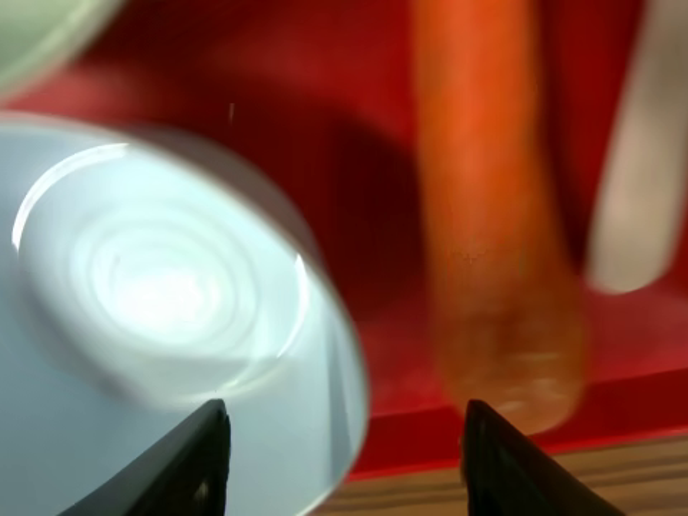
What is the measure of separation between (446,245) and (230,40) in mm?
69

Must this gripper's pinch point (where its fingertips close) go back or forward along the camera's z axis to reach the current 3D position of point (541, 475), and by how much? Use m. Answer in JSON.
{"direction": "back", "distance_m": 0.032}

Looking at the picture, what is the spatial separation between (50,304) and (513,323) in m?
0.128

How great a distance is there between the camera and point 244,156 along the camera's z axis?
0.120 m

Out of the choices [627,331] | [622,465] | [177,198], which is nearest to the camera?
[177,198]

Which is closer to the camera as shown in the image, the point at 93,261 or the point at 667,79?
the point at 667,79

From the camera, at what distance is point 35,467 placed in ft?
0.420

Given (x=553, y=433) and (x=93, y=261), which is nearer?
(x=93, y=261)

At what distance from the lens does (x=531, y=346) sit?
0.109 m

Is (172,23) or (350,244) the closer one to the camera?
(172,23)

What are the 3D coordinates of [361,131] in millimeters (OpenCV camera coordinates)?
(5, -32, 117)

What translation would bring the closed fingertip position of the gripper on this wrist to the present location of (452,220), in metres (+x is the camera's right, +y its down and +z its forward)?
(0.024, -0.043, 0.010)

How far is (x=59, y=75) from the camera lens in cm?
11.1

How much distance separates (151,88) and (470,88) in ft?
0.246

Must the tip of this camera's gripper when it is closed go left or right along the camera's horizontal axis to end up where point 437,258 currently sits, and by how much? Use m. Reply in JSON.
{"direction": "right", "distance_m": 0.022}

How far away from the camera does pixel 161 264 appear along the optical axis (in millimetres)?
131

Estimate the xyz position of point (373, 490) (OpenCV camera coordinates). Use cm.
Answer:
(1.2, 9.4, 18.7)

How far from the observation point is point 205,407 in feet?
0.287

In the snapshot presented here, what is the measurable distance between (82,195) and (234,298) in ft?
0.157

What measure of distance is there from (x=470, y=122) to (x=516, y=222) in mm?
24

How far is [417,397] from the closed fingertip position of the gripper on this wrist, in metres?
0.071

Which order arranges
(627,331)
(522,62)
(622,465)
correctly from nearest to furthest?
(522,62) → (627,331) → (622,465)

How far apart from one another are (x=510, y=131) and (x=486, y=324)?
44 millimetres

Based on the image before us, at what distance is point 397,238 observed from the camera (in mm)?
131

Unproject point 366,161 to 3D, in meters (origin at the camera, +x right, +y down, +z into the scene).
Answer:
(0.006, -0.025, 0.120)

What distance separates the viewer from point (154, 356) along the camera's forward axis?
0.146m

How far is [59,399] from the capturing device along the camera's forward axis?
13.8 centimetres
